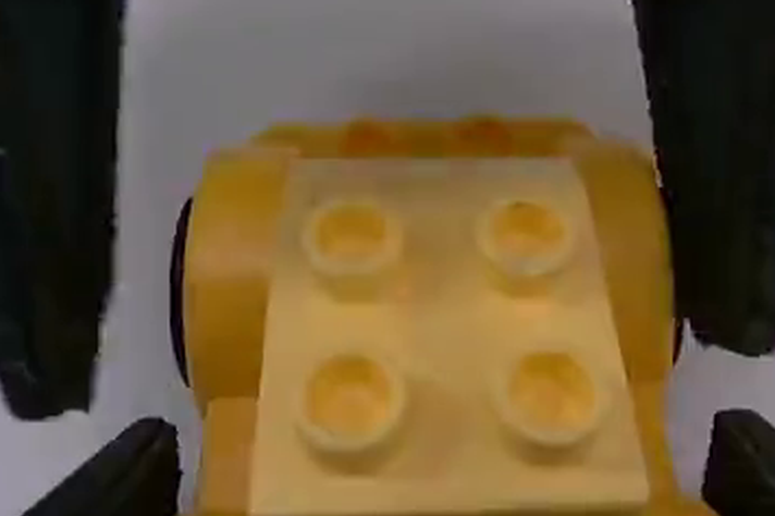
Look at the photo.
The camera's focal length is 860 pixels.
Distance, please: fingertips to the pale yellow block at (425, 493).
Approx. 2.6 centimeters.
